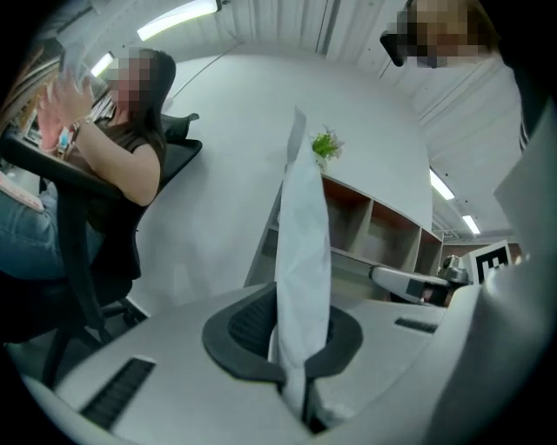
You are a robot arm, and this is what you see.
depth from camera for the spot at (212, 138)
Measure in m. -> 0.559 m
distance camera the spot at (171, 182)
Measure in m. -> 0.518 m
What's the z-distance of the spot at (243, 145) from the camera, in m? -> 0.558 m
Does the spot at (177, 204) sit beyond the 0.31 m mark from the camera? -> yes
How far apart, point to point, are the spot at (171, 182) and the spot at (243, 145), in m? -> 0.389 m
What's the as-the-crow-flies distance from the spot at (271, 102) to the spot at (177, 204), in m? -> 0.744 m
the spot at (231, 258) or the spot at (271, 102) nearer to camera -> the spot at (231, 258)
